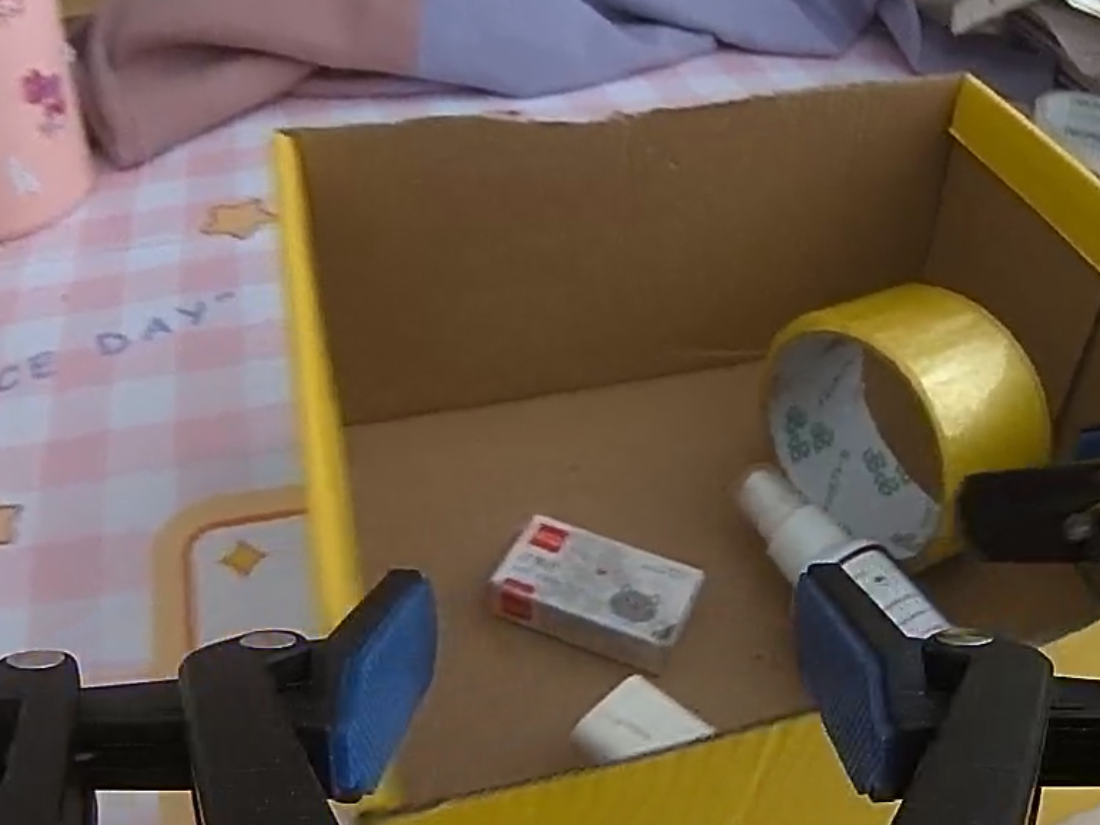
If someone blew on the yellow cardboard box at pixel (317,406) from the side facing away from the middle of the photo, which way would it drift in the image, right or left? right
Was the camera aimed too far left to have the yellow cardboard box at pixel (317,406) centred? no
